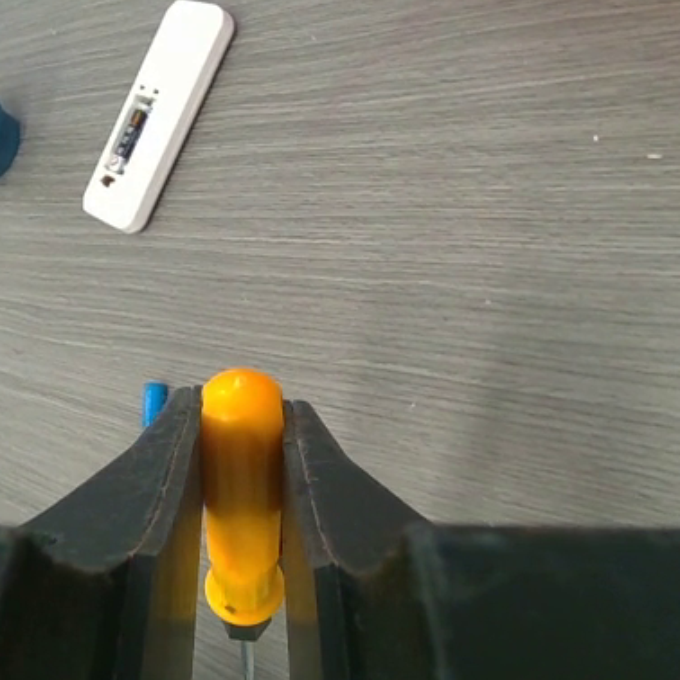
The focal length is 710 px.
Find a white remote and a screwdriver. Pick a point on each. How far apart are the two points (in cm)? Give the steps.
White remote: pixel (184, 56), depth ≈ 37.9 cm
Screwdriver: pixel (243, 420), depth ≈ 12.9 cm
Difference across the image ≈ 16.6 cm
Depth difference = 37.9 − 12.9 = 25.0 cm
Straight-line distance = √(difference across the image² + depth difference²) = √(16.6² + 25.0²) = 30.0 cm
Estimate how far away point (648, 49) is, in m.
0.249
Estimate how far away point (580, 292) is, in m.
0.247
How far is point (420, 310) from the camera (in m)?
0.284
